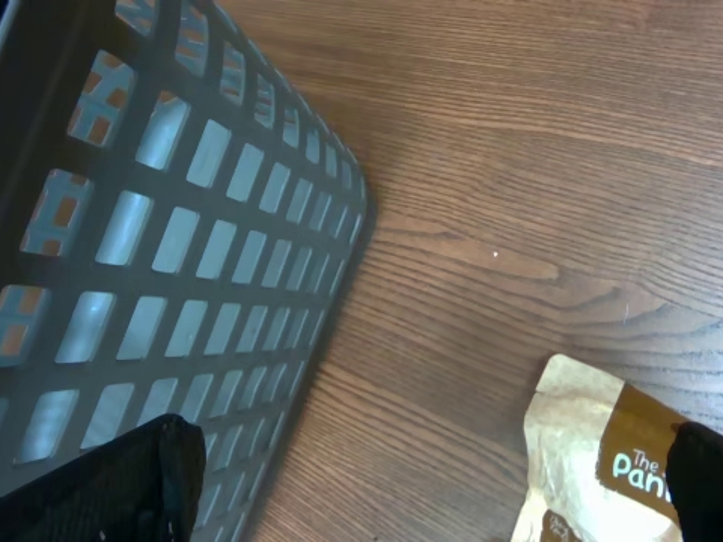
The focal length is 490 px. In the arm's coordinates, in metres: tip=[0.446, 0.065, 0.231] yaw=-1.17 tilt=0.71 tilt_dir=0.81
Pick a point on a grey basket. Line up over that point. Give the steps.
Grey basket: at (145, 226)
Spot straight below the gripper: (540, 390)
Error right in the image ≈ -0.117 m
Error up in the image ≈ 0.063 m
Image right, in the arm's axes = (cos(yaw), sin(yaw)) = (cos(-1.17), sin(-1.17)) = (0.390, -0.921)
Image up, in the arm's axes = (-sin(yaw), cos(yaw)) = (0.921, 0.390)
Move = error right · image right + error up · image up = -0.117 · (0.390, -0.921) + 0.063 · (0.921, 0.390) = (0.012, 0.132) m
Goal = tip + move = (0.446, 0.065) + (0.012, 0.132) = (0.458, 0.197) m
Distance to move = √(0.012² + 0.132²) = 0.133 m
Lined up before the move (within 0.02 m)? 0.133 ≥ 0.02, so no
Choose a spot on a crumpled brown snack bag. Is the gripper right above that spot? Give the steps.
Crumpled brown snack bag: at (601, 450)
Spot straight below the gripper: (540, 390)
Error right in the image ≈ 0.033 m
Error up in the image ≈ -0.030 m
Image right, in the arm's axes = (cos(yaw), sin(yaw)) = (cos(-1.17), sin(-1.17)) = (0.390, -0.921)
Image up, in the arm's axes = (-sin(yaw), cos(yaw)) = (0.921, 0.390)
Move = error right · image right + error up · image up = 0.033 · (0.390, -0.921) + (-0.030) · (0.921, 0.390) = (-0.015, -0.042) m
Goal = tip + move = (0.446, 0.065) + (-0.015, -0.042) = (0.431, 0.023) m
Distance to move = √((-0.015)² + (-0.042)²) = 0.045 m
Lined up (within 0.02 m)? 0.045 ≥ 0.02, so no
